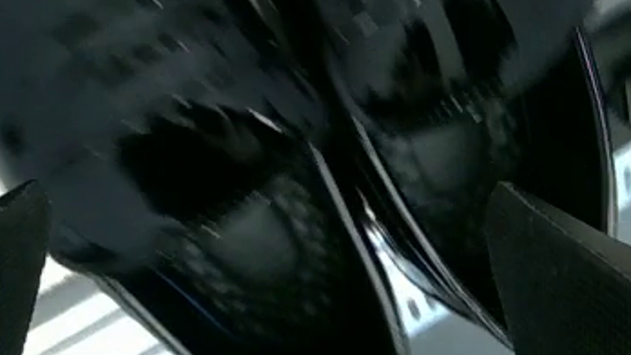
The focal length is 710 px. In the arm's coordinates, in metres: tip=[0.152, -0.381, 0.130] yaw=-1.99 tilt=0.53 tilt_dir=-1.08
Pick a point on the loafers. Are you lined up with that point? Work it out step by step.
Loafers: pixel (245, 87)
Going straight down, the gripper lands at: (229, 136)
Gap right in the image ≈ 0.005 m
Gap up in the image ≈ 0.010 m
Image right, in the arm's axes = (cos(yaw), sin(yaw)) = (cos(-1.99), sin(-1.99)) = (-0.407, -0.913)
Image up, in the arm's axes = (-sin(yaw), cos(yaw)) = (0.913, -0.407)
Move = gap right × image right + gap up × image up = 0.005 × (-0.407, -0.913) + 0.010 × (0.913, -0.407) = (0.007, -0.009) m
Target = tip + move = (0.152, -0.381) + (0.007, -0.009) = (0.159, -0.390) m
Distance to move = √(0.007² + (-0.009)²) = 0.011 m
Lined up (within 0.02 m)? 0.011 < 0.02, so yes
